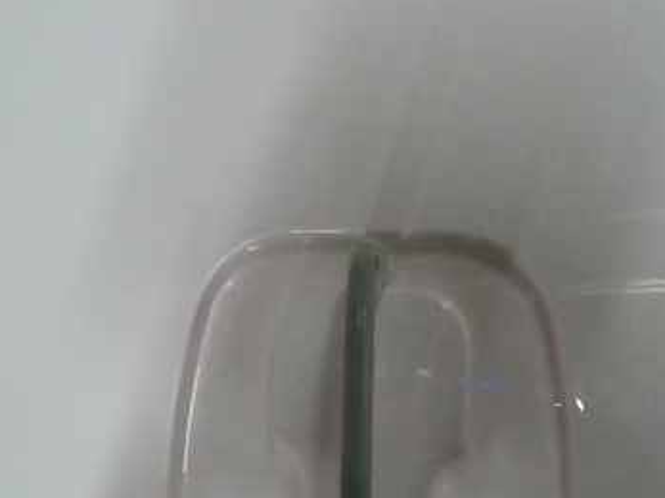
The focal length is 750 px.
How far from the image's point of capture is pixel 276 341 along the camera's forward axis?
20.1 centimetres

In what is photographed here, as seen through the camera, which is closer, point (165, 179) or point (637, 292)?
point (637, 292)

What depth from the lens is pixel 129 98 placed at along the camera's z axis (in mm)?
194

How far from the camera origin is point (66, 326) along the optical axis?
19.3cm

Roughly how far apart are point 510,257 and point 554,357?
28 mm

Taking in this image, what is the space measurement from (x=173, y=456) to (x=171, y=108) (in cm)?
9.1

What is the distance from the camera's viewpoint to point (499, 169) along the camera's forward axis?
0.190 m

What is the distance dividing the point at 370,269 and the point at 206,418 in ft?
0.213

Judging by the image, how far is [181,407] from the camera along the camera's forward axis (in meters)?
0.200

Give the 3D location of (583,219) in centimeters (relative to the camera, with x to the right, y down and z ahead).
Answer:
(6.4, -0.8, 18.4)

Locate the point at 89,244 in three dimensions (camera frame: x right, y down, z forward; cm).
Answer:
(-6.1, -0.1, 19.5)

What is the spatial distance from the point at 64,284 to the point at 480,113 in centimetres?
11.4

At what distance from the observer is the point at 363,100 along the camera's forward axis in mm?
196

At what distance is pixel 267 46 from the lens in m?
0.195

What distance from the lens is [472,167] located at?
192 millimetres

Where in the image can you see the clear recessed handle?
(361, 407)
